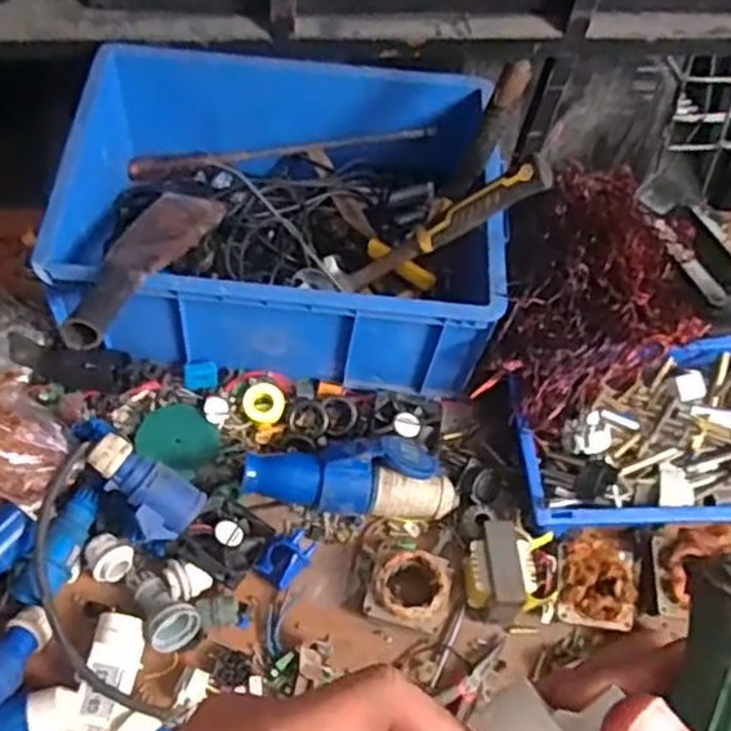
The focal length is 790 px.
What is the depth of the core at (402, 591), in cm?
81.5
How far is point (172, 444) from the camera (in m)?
0.88
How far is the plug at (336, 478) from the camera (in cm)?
84.3
